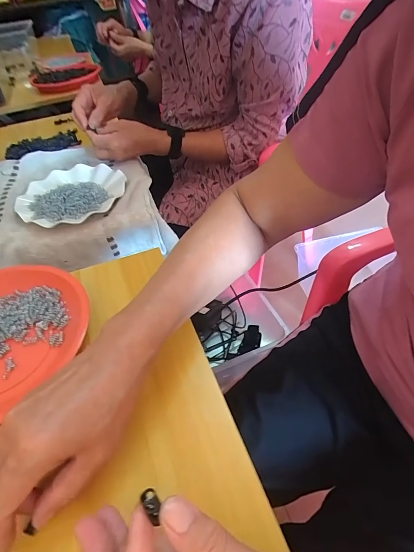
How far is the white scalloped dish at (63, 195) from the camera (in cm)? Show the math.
Edges: (14, 210), (127, 180)
True size: about 20.9 cm
Apparent size = sqrt((127 - 14)^2 + (210 - 180)^2) = 117 px
Focal length: about 320 px
Distance = focal length * true size / apparent size = 320 * 20.9 / 117 = 57.2 cm
